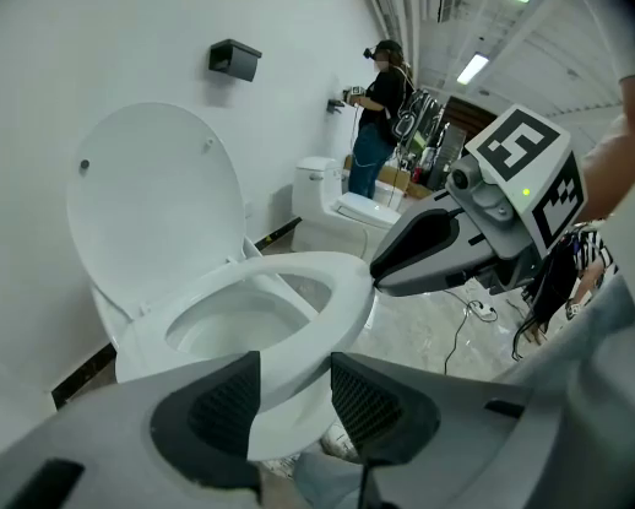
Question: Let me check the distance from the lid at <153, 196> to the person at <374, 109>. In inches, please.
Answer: ~54.9 in

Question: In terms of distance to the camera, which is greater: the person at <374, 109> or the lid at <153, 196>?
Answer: The person lies farther out.

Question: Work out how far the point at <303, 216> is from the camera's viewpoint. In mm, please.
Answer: 1169 mm, roughly.

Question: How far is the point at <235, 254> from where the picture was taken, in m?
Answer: About 0.476 m from the camera.

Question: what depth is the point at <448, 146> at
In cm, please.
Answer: That's 367.7 cm.

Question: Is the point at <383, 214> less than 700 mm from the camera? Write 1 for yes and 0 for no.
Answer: 0

